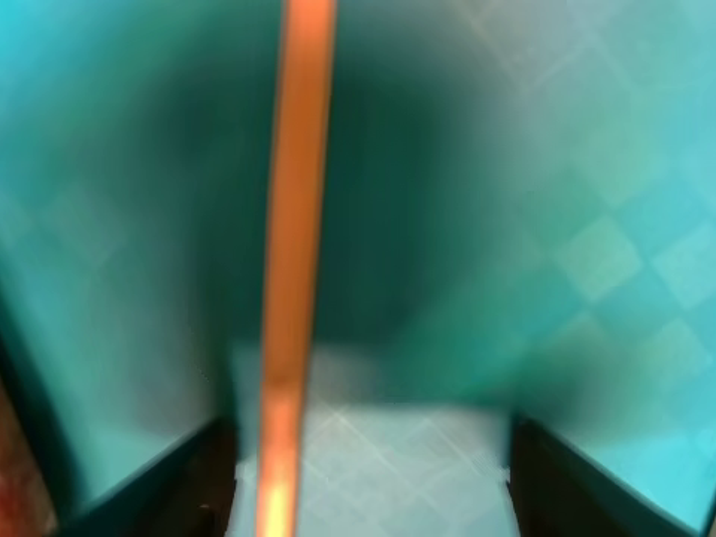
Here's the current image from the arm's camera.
Query: Find the distance between the spot at (663, 79) and the spot at (619, 29). Report lengths in centimeters.
Result: about 1.1 centimeters
Query: Give me the range from the camera to the spot at (695, 46). Report lengths in centimeters.
Result: about 7.3 centimeters
Query: Less than 4 centimeters between the lens and the spot at (182, 151)? (yes/no)
Result: no
Query: Given 6.7 centimeters, is the spot at (521, 513) nearer the camera than that? (yes/no)
Result: no
Query: The spot at (619, 29) — depth? Report lengths in centimeters.
Result: about 7.3 centimeters
Query: Is the camera more than 20 centimeters away from the spot at (663, 79)? (yes/no)
Result: no
Query: How far into the scene is the spot at (172, 151), counting from the camera? Report lengths in centimeters.
Result: about 8.1 centimeters
Query: How far is the spot at (8, 469) located from the spot at (172, 151)? Report lengths in centimeters.
Result: about 6.3 centimeters
